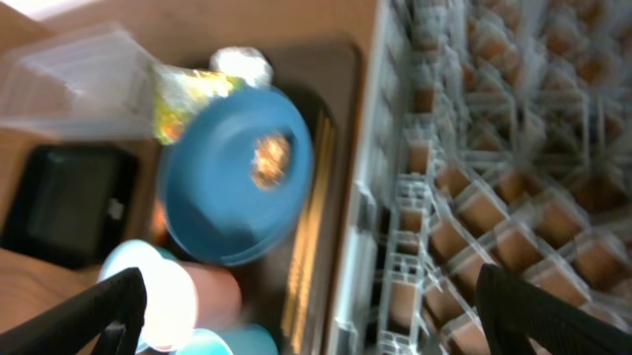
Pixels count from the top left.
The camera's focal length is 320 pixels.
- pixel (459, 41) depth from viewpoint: 0.320 m
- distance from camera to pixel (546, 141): 0.268 m
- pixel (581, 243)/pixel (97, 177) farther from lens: Pixel (97, 177)
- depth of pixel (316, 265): 0.330 m
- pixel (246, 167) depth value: 0.403 m
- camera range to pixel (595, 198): 0.247 m
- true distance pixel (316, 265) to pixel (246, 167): 0.154 m
